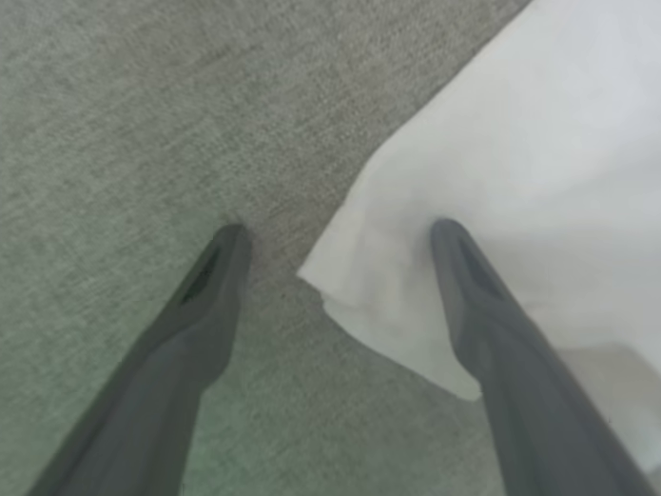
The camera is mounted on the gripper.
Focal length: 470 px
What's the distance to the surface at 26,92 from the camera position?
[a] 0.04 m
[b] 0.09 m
b
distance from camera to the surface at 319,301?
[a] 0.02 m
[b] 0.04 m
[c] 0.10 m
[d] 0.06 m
c
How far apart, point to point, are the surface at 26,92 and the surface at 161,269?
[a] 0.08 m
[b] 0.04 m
b
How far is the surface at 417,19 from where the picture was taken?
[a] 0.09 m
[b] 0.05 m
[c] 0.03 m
a
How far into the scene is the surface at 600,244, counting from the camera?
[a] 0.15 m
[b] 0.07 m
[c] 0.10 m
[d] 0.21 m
c
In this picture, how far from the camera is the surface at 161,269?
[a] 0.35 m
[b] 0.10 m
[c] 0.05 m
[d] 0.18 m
b
